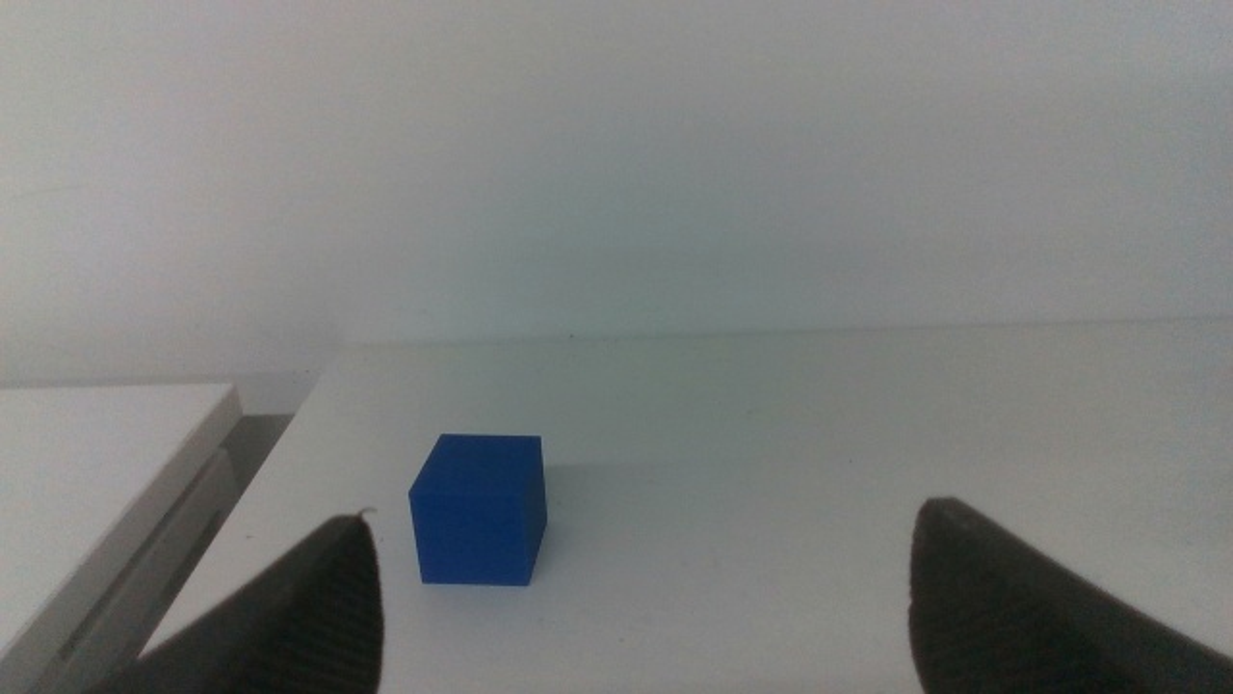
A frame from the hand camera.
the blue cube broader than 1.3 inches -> Yep
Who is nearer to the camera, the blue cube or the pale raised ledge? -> The blue cube
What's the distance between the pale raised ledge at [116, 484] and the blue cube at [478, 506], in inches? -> Approximately 9.6 inches
